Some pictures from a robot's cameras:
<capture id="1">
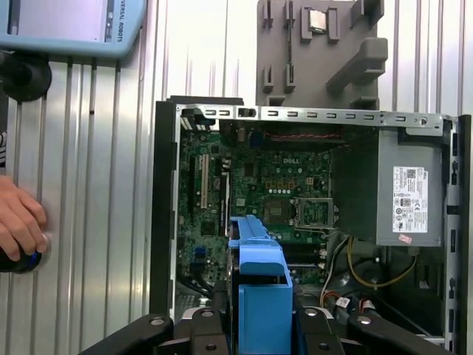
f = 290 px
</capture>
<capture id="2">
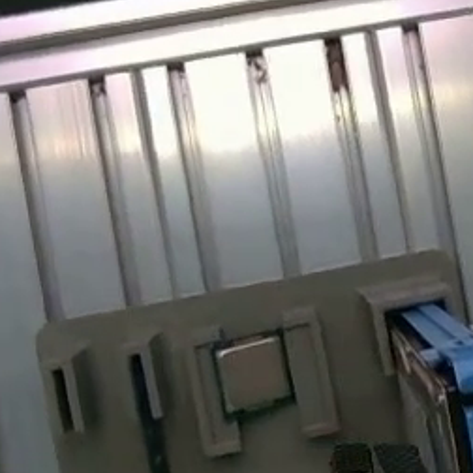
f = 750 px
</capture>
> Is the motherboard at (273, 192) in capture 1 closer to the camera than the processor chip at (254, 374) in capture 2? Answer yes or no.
No
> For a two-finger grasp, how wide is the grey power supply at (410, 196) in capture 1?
6.0 inches
